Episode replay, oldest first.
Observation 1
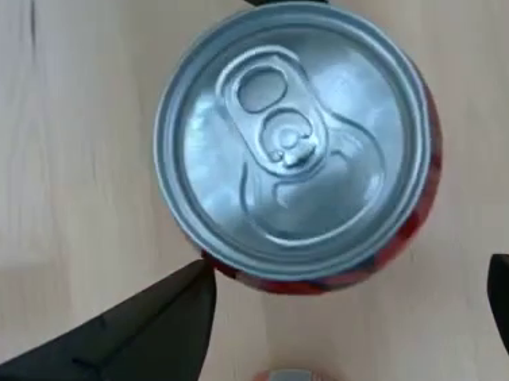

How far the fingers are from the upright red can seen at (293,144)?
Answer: Close to 0.041 meters.
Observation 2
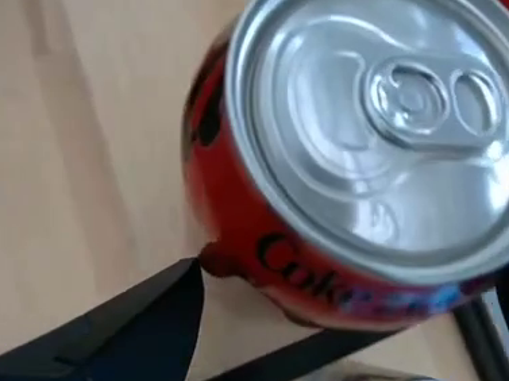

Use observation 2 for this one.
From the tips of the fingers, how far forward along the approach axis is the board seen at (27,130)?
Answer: 0.214 meters more.
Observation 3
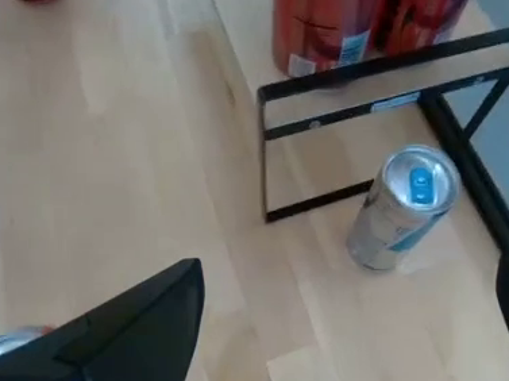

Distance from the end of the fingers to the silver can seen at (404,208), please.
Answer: About 0.187 meters from the silver can seen at (404,208).
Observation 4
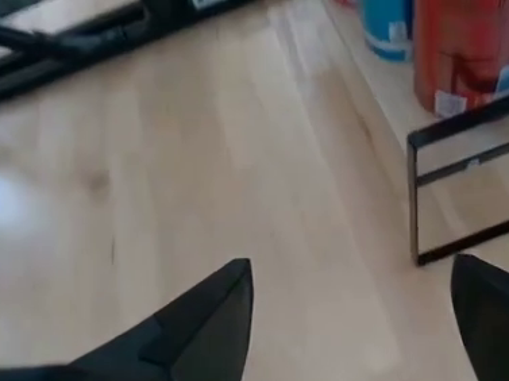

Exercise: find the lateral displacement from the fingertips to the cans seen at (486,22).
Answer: 0.068 meters to the right, more or less.
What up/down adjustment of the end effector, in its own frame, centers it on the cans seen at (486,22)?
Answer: Should be 0.065 meters up.
